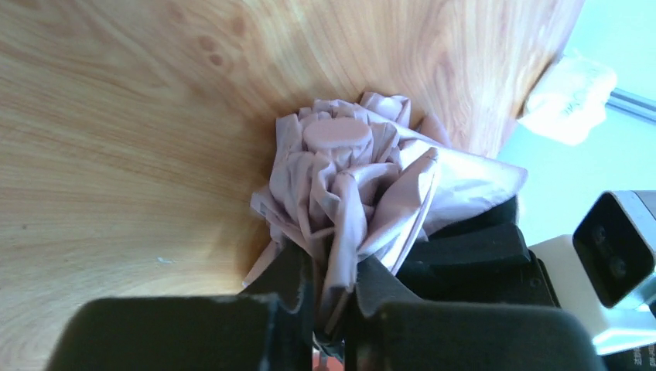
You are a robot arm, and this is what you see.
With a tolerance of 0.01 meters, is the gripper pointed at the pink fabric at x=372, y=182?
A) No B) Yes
A)

